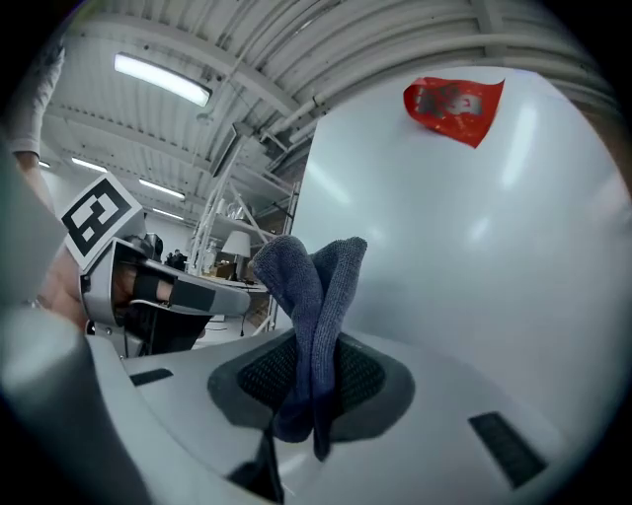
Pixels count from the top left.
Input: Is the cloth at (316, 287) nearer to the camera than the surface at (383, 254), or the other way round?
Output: The cloth at (316, 287)
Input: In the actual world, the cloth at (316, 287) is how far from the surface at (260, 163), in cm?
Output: About 221.9 cm
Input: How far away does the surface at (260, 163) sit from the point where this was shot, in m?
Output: About 1.755 m
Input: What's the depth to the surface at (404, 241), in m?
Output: About 0.129 m
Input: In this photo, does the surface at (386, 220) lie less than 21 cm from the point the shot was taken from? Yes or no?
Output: Yes
